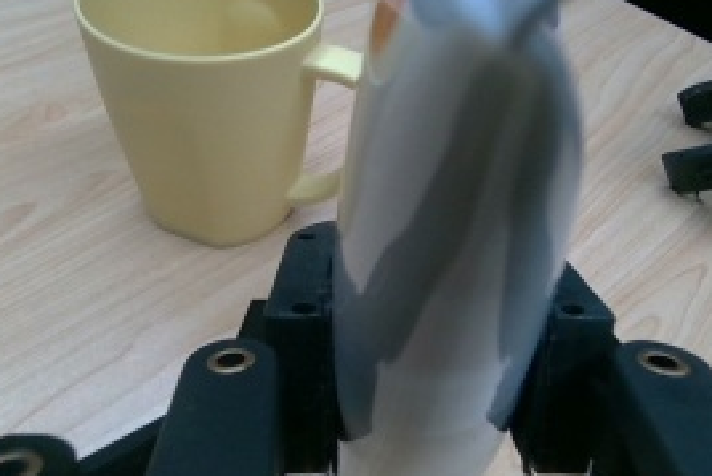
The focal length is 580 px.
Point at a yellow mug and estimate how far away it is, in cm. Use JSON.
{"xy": [197, 14], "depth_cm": 24.8}
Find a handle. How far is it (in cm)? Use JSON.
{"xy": [333, 65], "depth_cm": 20.2}
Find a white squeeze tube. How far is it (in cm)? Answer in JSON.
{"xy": [460, 190], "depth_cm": 5.7}
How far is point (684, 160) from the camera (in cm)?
29.9
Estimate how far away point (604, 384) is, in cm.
7.5
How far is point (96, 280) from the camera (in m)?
0.24
